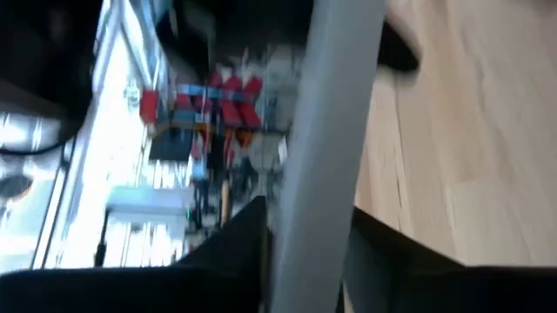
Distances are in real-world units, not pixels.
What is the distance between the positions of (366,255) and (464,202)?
19.3cm

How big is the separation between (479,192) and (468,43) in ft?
0.420

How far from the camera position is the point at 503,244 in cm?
18.9

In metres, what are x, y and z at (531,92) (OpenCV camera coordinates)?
(0.167, -0.044, 0.186)

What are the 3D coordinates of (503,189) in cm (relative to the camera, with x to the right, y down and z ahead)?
(15.5, 2.2, 19.4)

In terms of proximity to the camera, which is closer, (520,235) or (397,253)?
(397,253)

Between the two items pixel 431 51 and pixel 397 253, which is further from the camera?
pixel 431 51

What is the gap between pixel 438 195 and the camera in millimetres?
250

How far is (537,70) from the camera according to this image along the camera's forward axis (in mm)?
184

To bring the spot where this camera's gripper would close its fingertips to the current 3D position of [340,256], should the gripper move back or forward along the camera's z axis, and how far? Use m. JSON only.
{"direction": "back", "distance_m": 0.051}

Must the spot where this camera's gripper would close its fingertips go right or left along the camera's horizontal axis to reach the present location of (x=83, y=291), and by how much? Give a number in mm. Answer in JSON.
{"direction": "left", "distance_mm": 35}

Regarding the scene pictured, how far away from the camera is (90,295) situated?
0.115 ft

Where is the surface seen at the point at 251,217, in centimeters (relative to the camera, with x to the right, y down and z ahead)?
(-0.8, 1.7, 8.2)

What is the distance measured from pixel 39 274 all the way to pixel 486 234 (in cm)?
24.8

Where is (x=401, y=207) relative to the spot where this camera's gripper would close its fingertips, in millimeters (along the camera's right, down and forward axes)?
(117, 32, 187)

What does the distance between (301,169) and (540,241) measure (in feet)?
0.633

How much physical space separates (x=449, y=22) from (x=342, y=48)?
0.272m

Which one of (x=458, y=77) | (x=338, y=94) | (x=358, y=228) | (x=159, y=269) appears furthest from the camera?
(x=458, y=77)

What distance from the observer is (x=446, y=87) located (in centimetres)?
25.9

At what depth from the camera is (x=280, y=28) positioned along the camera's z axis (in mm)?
132

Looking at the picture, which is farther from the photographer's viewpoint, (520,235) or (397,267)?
(520,235)

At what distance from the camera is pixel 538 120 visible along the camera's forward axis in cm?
17.9

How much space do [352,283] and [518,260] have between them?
0.162 m

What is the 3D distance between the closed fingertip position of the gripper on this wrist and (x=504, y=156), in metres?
0.173

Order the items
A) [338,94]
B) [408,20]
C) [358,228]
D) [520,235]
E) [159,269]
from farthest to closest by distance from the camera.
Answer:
[408,20]
[520,235]
[358,228]
[338,94]
[159,269]

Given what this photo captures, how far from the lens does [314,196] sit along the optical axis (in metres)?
0.059

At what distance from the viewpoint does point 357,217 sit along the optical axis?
85 mm
